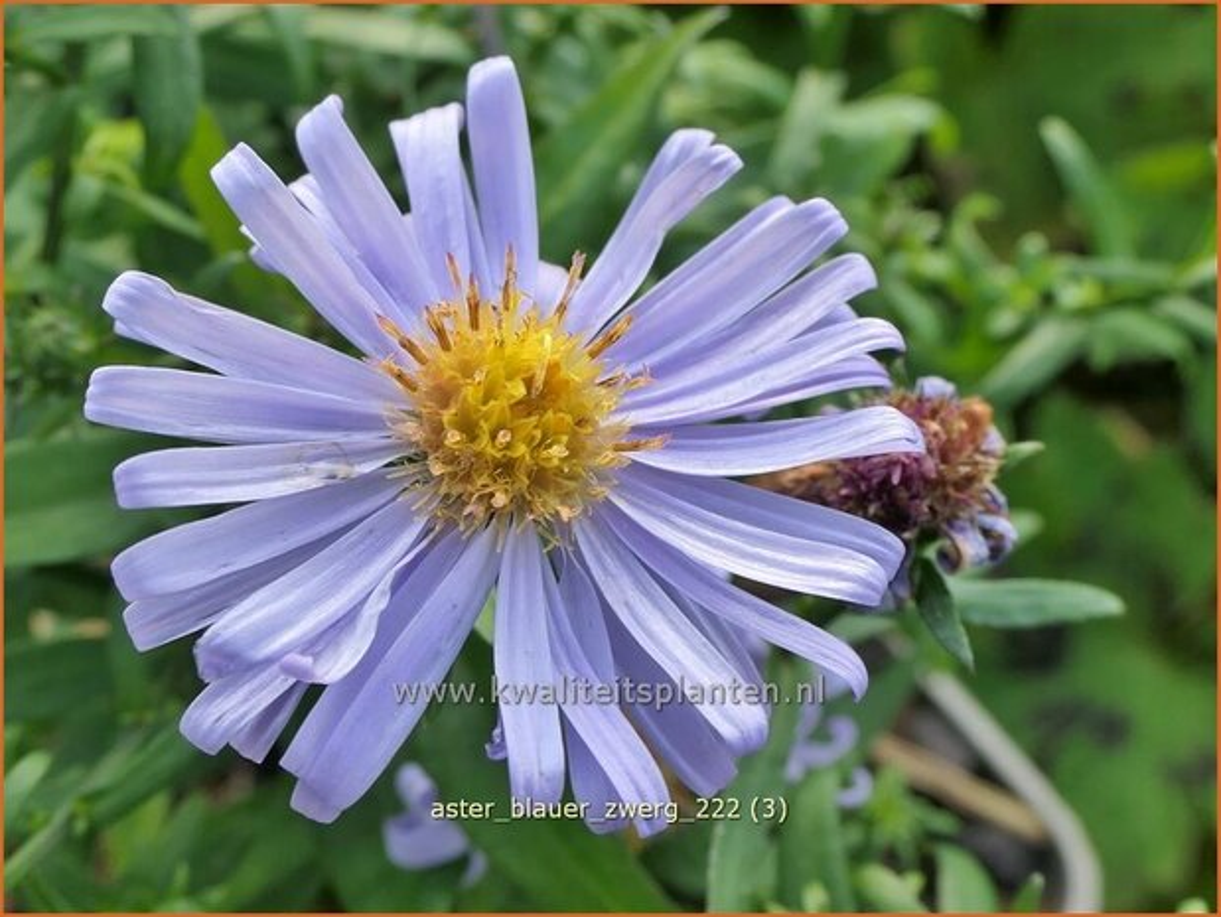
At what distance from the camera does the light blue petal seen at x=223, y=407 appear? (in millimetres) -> ~89 millimetres
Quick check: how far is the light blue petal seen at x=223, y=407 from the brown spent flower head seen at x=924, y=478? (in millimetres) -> ~30 millimetres
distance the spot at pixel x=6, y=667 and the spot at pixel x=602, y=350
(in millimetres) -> ~39 millimetres
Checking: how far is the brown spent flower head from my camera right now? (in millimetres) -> ~94 millimetres
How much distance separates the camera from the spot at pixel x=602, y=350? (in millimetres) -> ~97 millimetres
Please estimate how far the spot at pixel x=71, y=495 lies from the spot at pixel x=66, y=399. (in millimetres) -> ~5 millimetres
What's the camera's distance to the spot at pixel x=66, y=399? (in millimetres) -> ~109 millimetres
